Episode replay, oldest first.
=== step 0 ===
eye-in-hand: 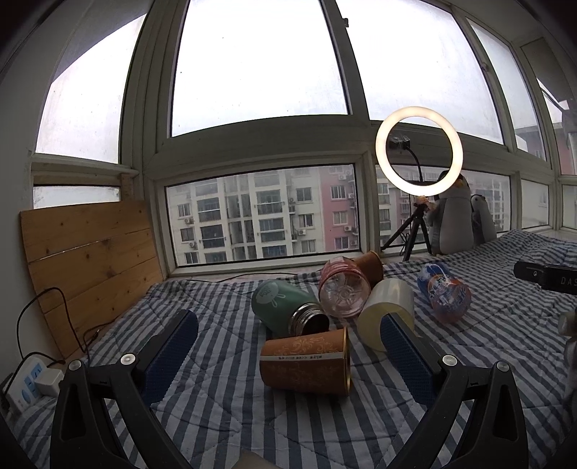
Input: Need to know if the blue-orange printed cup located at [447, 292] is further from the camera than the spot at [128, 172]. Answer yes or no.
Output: No.
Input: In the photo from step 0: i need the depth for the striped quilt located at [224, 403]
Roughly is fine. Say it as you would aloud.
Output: Seven inches.
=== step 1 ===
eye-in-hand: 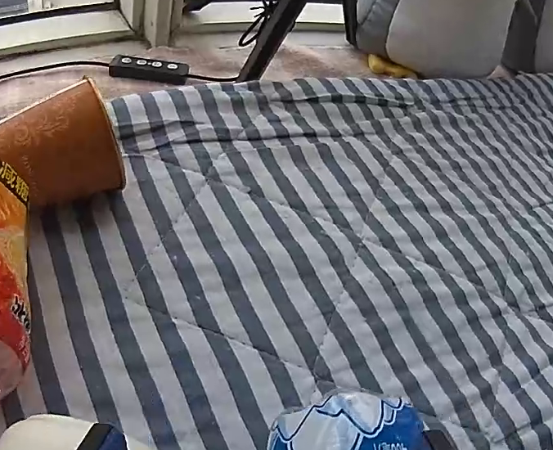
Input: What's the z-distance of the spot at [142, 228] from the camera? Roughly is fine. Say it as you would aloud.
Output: Eleven inches.
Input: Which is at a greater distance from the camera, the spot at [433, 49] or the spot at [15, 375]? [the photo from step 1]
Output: The spot at [433, 49].
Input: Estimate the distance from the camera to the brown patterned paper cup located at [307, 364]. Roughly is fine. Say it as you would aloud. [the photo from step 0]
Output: Seven inches.
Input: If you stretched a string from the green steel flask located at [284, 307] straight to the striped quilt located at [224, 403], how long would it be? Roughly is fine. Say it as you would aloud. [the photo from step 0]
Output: Six inches.
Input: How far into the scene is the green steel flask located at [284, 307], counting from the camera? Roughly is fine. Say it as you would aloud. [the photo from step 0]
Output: Eleven inches.
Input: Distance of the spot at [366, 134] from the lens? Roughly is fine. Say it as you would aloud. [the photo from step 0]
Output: Twenty-three inches.
